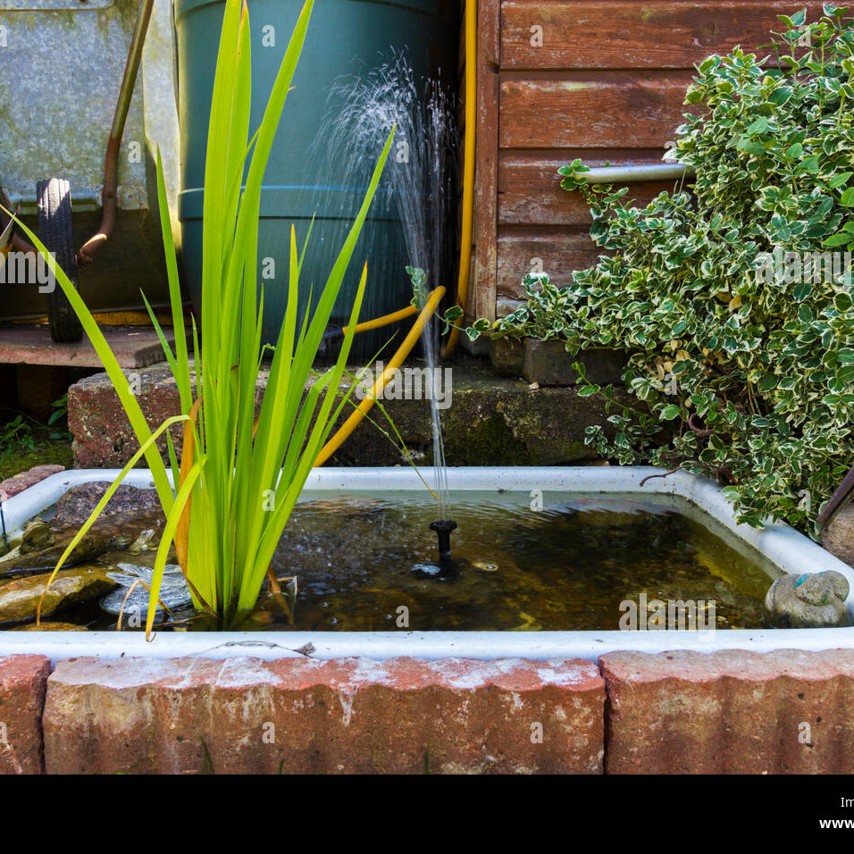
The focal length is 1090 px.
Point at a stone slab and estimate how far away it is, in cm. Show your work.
Position in the image: (469, 420)
Edge pixels: (70, 420), (604, 424)
Size in pixels = √((604 − 70)² + (424 − 420)²) = 534 px
Actual size ≈ 70.6 cm
Depth = focal length × actual size ÷ size in pixels = 1090 × 70.6 ÷ 534 = 144.1 cm
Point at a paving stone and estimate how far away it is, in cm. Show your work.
Position in the image: (323, 718)
Edge pixels: (45, 718), (602, 714)
Size in pixels = √((602 − 45)² + (718 − 714)²) = 557 px
Actual size ≈ 40.0 cm
Depth = focal length × actual size ÷ size in pixels = 1090 × 40.0 ÷ 557 = 78.3 cm
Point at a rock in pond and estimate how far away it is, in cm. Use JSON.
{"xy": [27, 598], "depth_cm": 95.7}
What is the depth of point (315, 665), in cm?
79.7
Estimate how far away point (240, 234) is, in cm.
83.8
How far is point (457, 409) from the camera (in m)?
1.439
